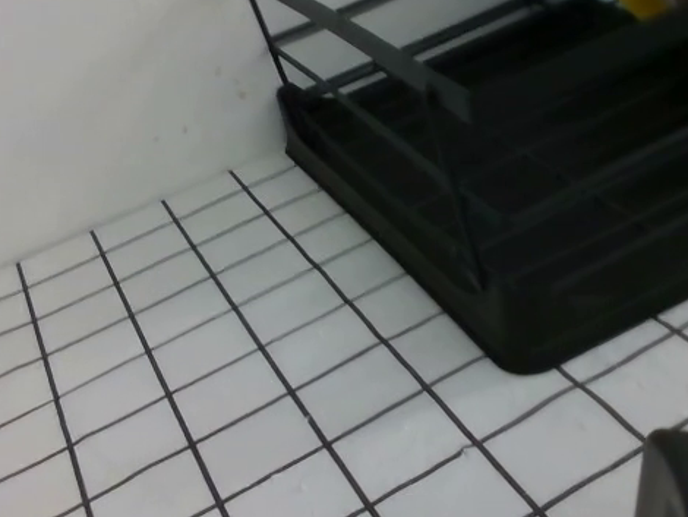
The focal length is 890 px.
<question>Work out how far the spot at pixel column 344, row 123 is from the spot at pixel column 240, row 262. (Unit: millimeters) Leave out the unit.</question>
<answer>144</answer>
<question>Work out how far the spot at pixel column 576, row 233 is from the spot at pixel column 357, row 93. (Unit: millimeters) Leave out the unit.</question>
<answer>266</answer>
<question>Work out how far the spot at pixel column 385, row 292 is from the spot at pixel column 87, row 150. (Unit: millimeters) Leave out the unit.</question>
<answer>242</answer>
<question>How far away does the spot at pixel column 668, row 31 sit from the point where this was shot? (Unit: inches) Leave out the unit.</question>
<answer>13.4</answer>
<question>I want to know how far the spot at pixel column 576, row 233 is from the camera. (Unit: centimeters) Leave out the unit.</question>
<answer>41.0</answer>
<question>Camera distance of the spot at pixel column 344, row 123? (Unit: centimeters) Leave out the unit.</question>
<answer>61.0</answer>
